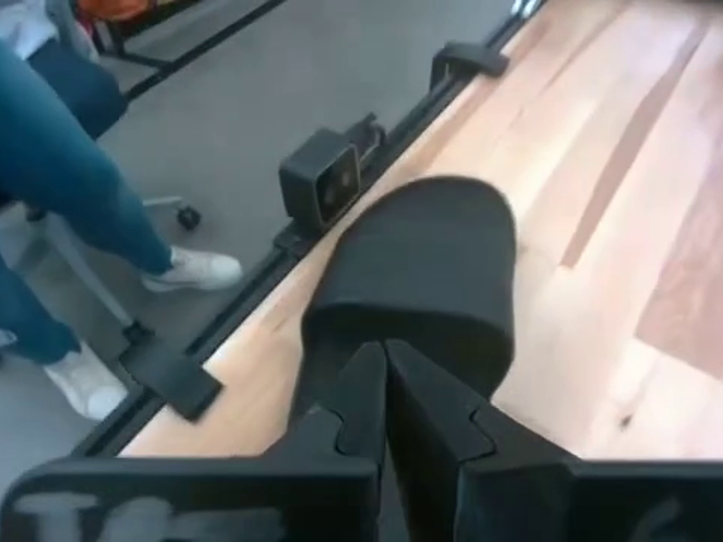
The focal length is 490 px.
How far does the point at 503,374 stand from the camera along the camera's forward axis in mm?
219

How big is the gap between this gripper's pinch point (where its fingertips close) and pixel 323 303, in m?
0.115

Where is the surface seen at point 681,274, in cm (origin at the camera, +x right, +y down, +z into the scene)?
(19.0, 0.2, 30.0)

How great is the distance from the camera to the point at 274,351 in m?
0.268

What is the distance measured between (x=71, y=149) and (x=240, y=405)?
0.768 m

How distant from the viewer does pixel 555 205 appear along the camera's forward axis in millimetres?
335

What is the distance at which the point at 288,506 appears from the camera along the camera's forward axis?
3.6 centimetres

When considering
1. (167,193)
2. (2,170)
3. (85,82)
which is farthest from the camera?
(167,193)

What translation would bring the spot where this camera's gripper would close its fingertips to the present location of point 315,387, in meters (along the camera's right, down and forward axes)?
(-0.027, 0.034, 0.116)

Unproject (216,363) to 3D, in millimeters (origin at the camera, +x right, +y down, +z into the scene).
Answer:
(-80, 51, 264)

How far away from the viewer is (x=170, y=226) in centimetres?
140.8

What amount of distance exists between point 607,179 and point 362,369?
322 mm

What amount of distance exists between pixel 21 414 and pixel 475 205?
3.935ft

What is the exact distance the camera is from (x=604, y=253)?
12.18 inches

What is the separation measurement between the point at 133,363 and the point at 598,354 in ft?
0.820

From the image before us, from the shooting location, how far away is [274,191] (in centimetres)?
151.5

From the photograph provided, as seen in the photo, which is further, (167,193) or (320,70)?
(320,70)

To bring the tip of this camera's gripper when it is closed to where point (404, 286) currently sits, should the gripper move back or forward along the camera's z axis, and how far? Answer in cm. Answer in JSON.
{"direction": "forward", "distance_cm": 10.9}

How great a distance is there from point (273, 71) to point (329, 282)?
6.277 ft

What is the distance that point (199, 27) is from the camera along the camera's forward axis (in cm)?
216.0

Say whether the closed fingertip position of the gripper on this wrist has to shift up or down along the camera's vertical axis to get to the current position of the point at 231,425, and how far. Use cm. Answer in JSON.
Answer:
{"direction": "down", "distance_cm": 5.8}

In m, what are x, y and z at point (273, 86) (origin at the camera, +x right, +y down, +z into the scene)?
(-0.340, -0.708, 1.873)

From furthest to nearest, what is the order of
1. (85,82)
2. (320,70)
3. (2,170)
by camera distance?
(320,70) > (85,82) > (2,170)

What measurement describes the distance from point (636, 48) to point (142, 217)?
963mm

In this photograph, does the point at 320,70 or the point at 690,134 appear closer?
the point at 690,134

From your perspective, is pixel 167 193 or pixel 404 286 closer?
pixel 404 286

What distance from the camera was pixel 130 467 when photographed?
0.034 metres
